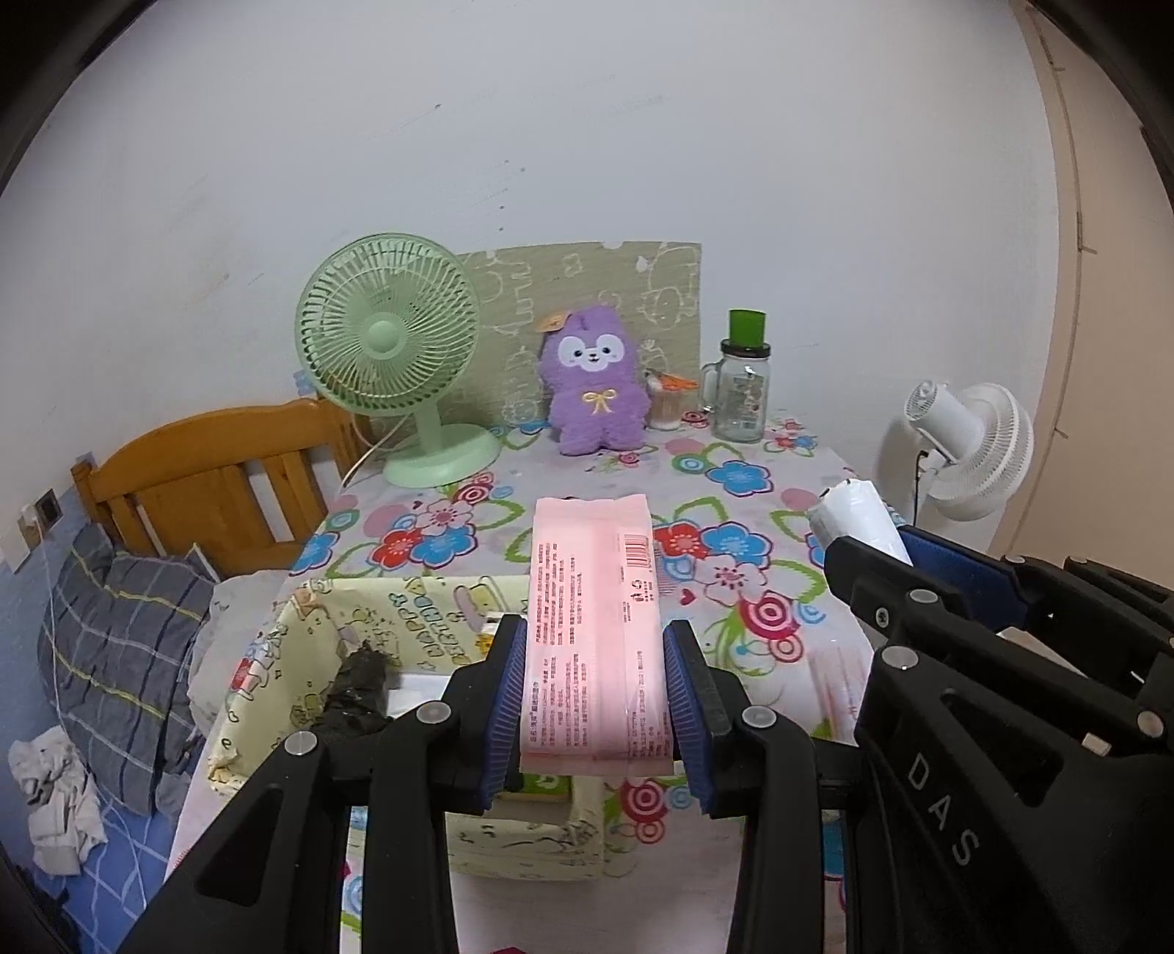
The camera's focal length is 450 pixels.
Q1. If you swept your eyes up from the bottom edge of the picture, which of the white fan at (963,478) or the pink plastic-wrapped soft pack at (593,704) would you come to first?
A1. The pink plastic-wrapped soft pack

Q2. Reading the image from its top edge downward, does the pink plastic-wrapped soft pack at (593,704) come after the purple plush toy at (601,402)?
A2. Yes

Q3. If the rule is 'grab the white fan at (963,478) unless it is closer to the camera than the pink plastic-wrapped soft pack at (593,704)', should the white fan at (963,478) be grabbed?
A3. Yes

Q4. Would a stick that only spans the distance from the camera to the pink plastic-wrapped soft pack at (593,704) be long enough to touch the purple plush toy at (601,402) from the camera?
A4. No

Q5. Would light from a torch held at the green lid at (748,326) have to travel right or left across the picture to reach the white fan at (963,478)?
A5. Right

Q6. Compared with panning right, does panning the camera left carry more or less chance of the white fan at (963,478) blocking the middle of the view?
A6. Less

